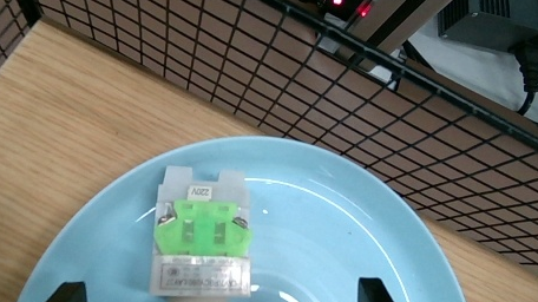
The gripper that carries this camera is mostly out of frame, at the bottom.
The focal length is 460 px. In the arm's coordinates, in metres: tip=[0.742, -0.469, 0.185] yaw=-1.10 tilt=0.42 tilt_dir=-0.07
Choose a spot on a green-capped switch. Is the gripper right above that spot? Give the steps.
Green-capped switch: pixel (204, 227)
Going straight down, the gripper lands at: (224, 289)
Gap right in the image ≈ -0.007 m
Gap up in the image ≈ 0.022 m
Image right, in the arm's axes = (cos(yaw), sin(yaw)) = (cos(-1.10), sin(-1.10)) = (0.454, -0.891)
Image up, in the arm's axes = (-sin(yaw), cos(yaw)) = (0.891, 0.454)
Move = gap right * image right + gap up * image up = -0.007 * (0.454, -0.891) + 0.022 * (0.891, 0.454) = (0.016, 0.016) m
Target = tip + move = (0.742, -0.469) + (0.016, 0.016) = (0.758, -0.453) m
Length of the move = sqrt(0.016^2 + 0.016^2) = 0.023 m
Lined up (within 0.02 m)? 0.023 >= 0.02, so no
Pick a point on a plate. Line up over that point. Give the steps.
Plate: pixel (329, 224)
Going straight down, the gripper lands at: (224, 289)
Gap right in the image ≈ 0.052 m
Gap up in the image ≈ 0.024 m
Image right, in the arm's axes = (cos(yaw), sin(yaw)) = (cos(-1.10), sin(-1.10)) = (0.454, -0.891)
Image up, in the arm's axes = (-sin(yaw), cos(yaw)) = (0.891, 0.454)
Move = gap right * image right + gap up * image up = 0.052 * (0.454, -0.891) + 0.024 * (0.891, 0.454) = (0.045, -0.035) m
Target = tip + move = (0.742, -0.469) + (0.045, -0.035) = (0.787, -0.504) m
Length of the move = sqrt(0.045^2 + (-0.035)^2) = 0.057 m
Lined up before the move (within 0.02 m)? 0.057 >= 0.02, so no
